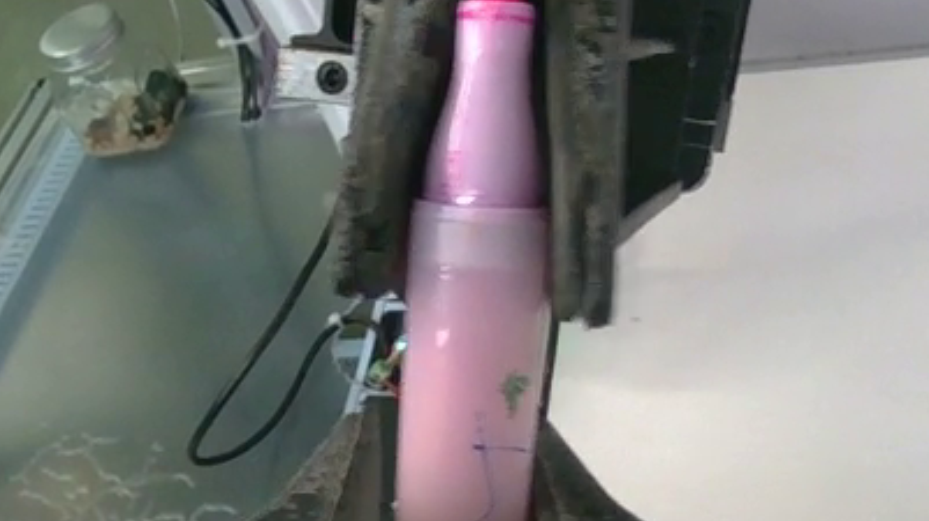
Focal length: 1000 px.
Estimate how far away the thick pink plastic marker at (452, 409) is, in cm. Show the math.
True span ≈ 1.4 cm
Endpoints: (402, 407), (539, 414)
Span in the image = √((539 − 402)² + (414 − 407)²) = 137 px
Distance from the camera = focal length × true span / span in the image = 1000 × 1.4 / 137 = 10.2 cm
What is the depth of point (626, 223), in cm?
14.8
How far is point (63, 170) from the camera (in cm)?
91.7
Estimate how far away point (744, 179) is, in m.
0.690
